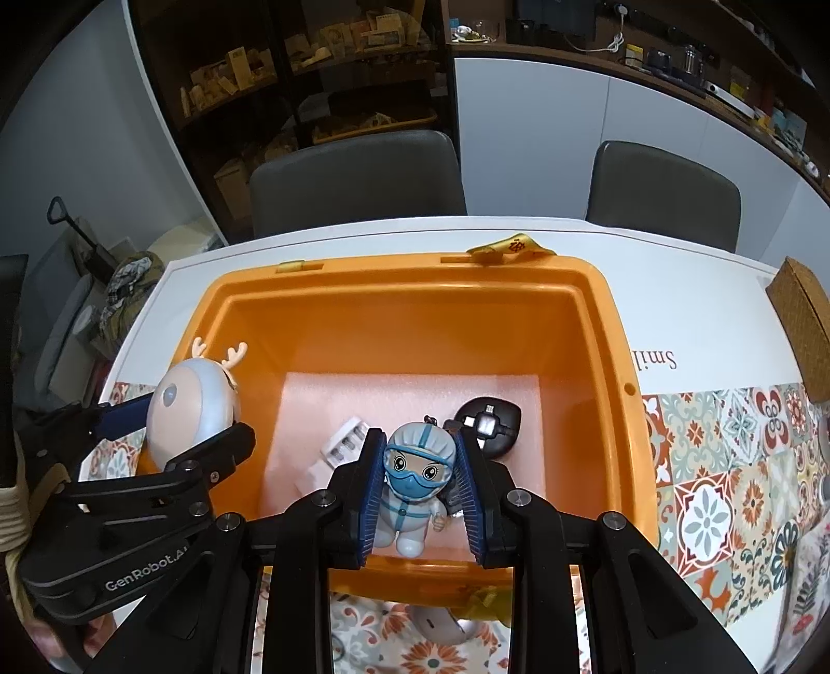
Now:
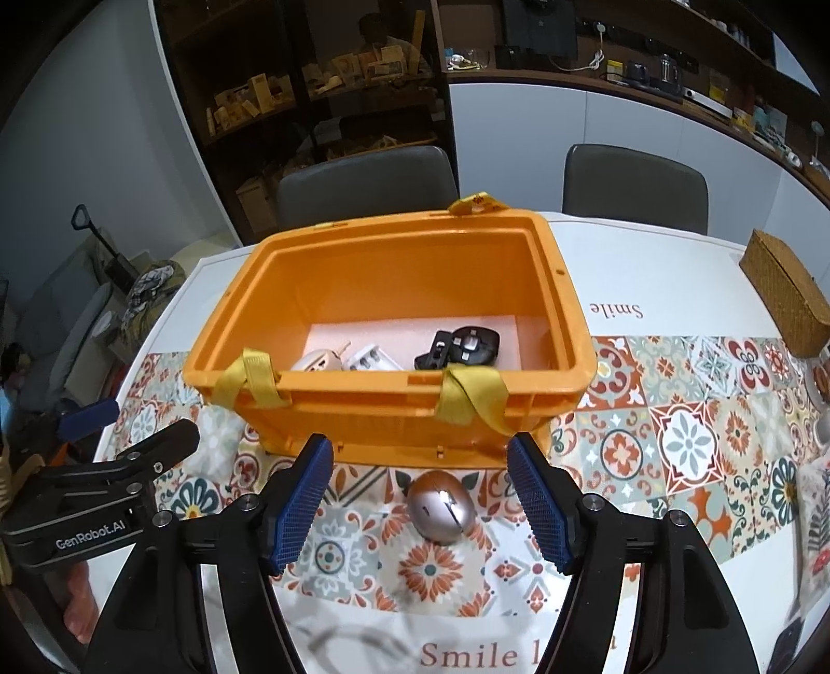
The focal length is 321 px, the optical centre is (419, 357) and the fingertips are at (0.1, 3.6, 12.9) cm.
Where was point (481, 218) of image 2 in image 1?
[515, 268]
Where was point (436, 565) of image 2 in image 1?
[439, 659]
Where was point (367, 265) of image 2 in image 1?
[353, 319]
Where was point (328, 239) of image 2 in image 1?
[298, 286]
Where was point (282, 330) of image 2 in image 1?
[250, 383]
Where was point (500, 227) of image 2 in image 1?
[540, 283]
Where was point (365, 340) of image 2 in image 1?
[352, 402]
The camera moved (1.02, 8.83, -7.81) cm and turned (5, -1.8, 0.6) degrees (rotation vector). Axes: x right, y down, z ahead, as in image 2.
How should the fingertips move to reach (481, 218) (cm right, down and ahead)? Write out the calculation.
Same point in image 1: (515, 268)
Lens distortion: too large to triangulate
Depth ≈ 27.2 cm
Right of the camera ≈ 5.7 cm
Down from the camera ≈ -12.8 cm
Offset = (right, down, depth) − fingertips = (5.7, -12.8, 27.2) − (0.1, 3.6, 12.9) = (5.6, -16.4, 14.3) cm
Between the fingers? no
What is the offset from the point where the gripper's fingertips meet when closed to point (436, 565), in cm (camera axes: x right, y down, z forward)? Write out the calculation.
Same point in image 1: (439, 659)
Lens distortion: too large to triangulate
Depth ≈ 23.1 cm
Right of the camera ≈ 1.4 cm
Down from the camera ≈ 17.7 cm
Offset = (right, down, depth) − fingertips = (1.4, 17.7, 23.1) − (0.1, 3.6, 12.9) = (1.3, 14.1, 10.2) cm
Between the fingers? no
